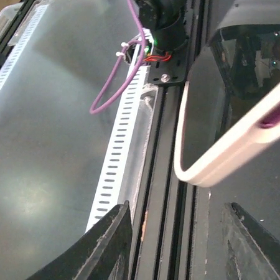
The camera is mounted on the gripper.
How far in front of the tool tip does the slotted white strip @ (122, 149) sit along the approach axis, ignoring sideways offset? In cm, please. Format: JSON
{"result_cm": 26.8}
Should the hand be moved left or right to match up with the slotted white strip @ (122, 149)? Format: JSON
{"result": "left"}
